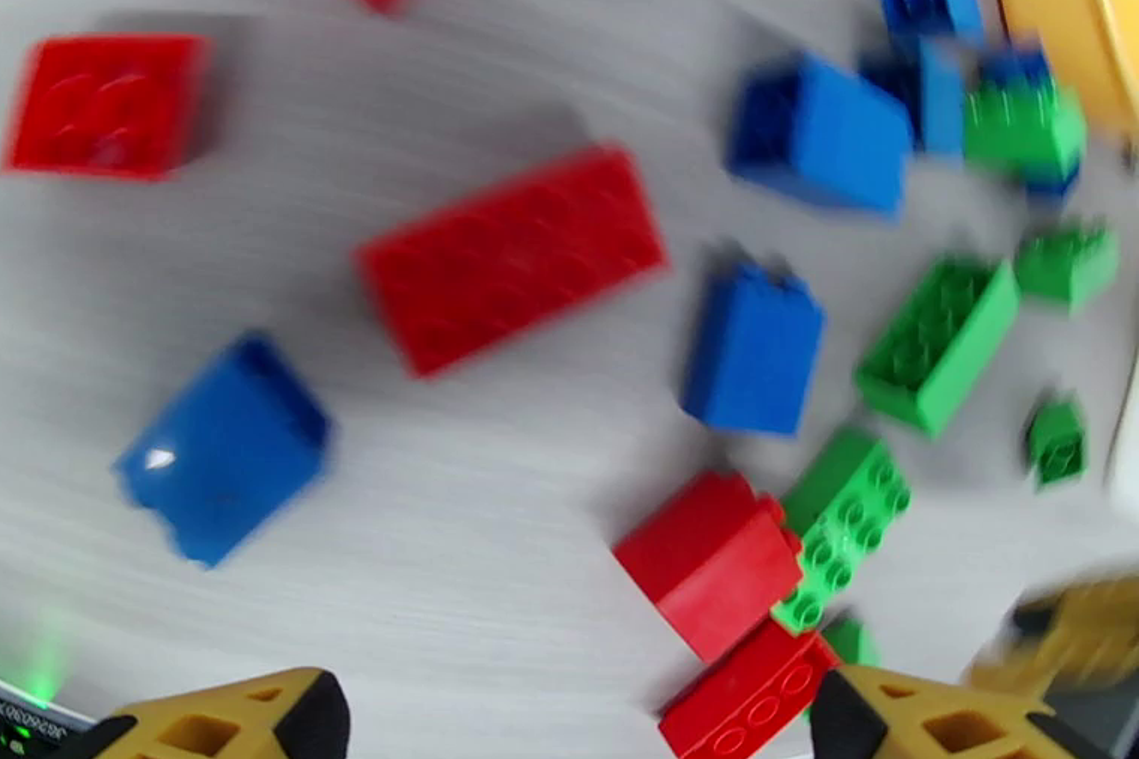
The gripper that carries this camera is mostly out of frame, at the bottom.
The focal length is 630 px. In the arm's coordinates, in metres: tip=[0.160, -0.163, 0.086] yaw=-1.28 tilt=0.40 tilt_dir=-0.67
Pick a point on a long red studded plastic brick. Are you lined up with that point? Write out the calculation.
Long red studded plastic brick: pixel (512, 261)
Where the gripper would land: (461, 524)
Error right in the image ≈ 0.009 m
Error up in the image ≈ 0.068 m
Image right, in the arm's axes = (cos(yaw), sin(yaw)) = (cos(-1.28), sin(-1.28)) = (0.287, -0.958)
Image up, in the arm's axes = (-sin(yaw), cos(yaw)) = (0.958, 0.287)
Move = error right * image right + error up * image up = 0.009 * (0.287, -0.958) + 0.068 * (0.958, 0.287) = (0.068, 0.011) m
Target = tip + move = (0.160, -0.163) + (0.068, 0.011) = (0.228, -0.152) m
Distance to move = sqrt(0.068^2 + 0.011^2) = 0.069 m
Lined up (within 0.02 m)? 0.069 >= 0.02, so no
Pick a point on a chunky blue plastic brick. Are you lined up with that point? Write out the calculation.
Chunky blue plastic brick: pixel (228, 443)
Where the gripper would land: (461, 524)
Error right in the image ≈ -0.054 m
Error up in the image ≈ 0.036 m
Image right, in the arm's axes = (cos(yaw), sin(yaw)) = (cos(-1.28), sin(-1.28)) = (0.287, -0.958)
Image up, in the arm's axes = (-sin(yaw), cos(yaw)) = (0.958, 0.287)
Move = error right * image right + error up * image up = -0.054 * (0.287, -0.958) + 0.036 * (0.958, 0.287) = (0.019, 0.062) m
Target = tip + move = (0.160, -0.163) + (0.019, 0.062) = (0.179, -0.101) m
Distance to move = sqrt(0.019^2 + 0.062^2) = 0.065 m
Lined up (within 0.02 m)? 0.065 >= 0.02, so no
